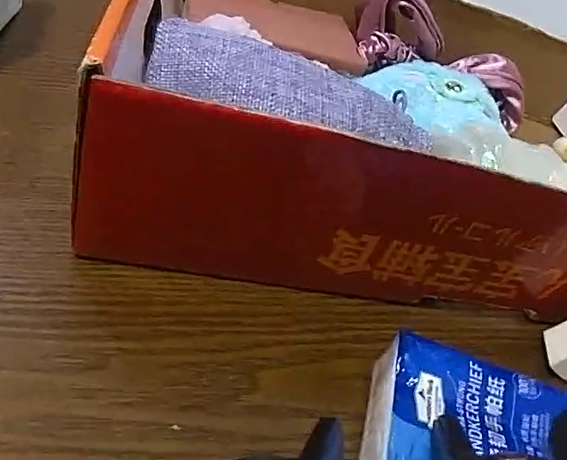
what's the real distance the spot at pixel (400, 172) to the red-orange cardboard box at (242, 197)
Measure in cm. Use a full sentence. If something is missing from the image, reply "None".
The 3D distance between the spot at pixel (400, 172) and the red-orange cardboard box at (242, 197) comes to 5.0 centimeters.

